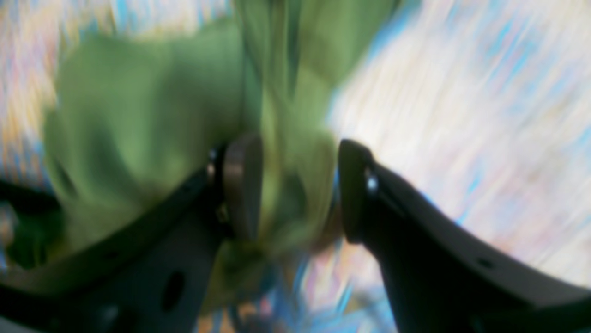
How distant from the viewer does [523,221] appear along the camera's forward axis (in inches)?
5.88

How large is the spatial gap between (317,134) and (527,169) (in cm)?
13.3

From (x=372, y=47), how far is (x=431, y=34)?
4.6 centimetres

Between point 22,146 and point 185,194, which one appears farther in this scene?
point 22,146

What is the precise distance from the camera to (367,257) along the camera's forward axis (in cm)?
16.3

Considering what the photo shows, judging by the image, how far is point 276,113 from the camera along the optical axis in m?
0.178

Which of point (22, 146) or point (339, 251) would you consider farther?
point (22, 146)

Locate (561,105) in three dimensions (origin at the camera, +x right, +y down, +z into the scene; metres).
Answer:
(0.173, -0.040, 0.162)

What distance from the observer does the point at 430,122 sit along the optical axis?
6.95 inches

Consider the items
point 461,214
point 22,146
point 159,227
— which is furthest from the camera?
point 22,146

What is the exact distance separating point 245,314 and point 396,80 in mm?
199

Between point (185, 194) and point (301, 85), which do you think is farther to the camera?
point (301, 85)

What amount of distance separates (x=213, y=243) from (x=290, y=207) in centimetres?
7.9

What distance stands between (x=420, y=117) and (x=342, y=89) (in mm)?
59

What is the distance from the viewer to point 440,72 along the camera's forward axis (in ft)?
0.605

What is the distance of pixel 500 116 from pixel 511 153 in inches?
1.03

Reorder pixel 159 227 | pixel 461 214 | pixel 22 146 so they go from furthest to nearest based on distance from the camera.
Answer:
pixel 22 146 → pixel 461 214 → pixel 159 227

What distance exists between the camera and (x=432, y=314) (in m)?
0.062

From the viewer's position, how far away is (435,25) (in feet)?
0.640

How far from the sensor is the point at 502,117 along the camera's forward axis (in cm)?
16.7

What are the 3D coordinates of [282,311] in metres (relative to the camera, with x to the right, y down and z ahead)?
(-0.009, 0.095, 0.166)

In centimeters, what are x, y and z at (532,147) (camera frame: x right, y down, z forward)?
(15.0, -1.3, 15.9)

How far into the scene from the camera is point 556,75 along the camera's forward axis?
0.168 m
